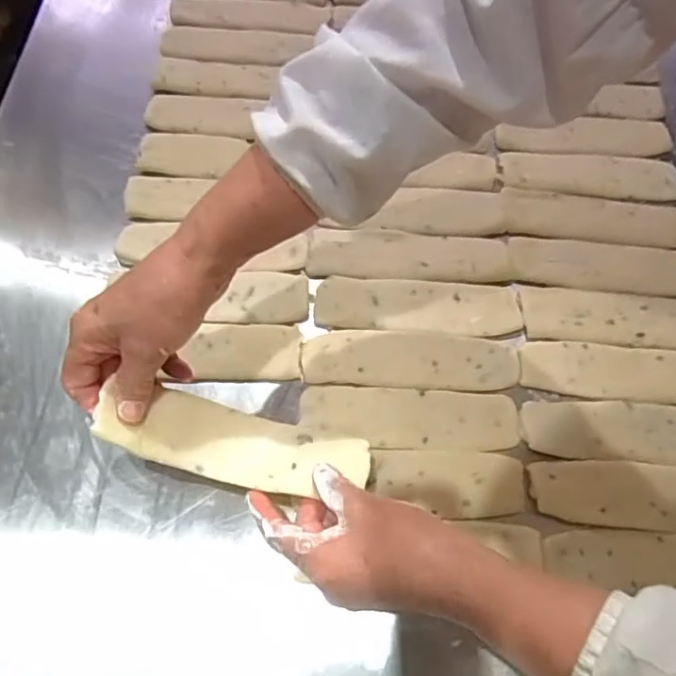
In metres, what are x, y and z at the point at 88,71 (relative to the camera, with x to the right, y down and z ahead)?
(-0.296, -0.316, 0.692)

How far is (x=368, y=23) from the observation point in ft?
1.006

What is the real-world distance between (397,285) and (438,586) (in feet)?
0.997

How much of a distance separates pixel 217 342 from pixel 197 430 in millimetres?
123

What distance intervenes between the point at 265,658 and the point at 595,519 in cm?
27.7

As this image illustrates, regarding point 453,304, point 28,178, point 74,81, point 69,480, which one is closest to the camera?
point 69,480

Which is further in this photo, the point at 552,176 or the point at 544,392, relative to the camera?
the point at 552,176

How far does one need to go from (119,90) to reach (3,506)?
1.556 feet

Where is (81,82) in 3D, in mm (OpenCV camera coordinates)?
(-298, -297, 679)

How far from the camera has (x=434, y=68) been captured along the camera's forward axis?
0.293 metres

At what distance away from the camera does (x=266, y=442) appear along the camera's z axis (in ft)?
1.406

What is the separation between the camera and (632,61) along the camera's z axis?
281 millimetres

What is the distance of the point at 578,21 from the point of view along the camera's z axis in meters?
0.266

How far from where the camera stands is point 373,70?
301 mm

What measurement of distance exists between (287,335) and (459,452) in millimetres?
184

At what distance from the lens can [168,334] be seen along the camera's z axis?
0.361 metres

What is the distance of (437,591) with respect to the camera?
313 mm

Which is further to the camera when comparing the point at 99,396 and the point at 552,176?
the point at 552,176

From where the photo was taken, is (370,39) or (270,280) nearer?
(370,39)

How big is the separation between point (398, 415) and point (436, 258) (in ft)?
0.546

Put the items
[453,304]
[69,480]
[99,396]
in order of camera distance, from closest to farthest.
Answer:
[99,396] < [69,480] < [453,304]

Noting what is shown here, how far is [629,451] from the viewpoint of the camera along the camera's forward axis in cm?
48.2

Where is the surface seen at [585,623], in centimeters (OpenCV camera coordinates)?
(12.2, 14.1, 28.3)
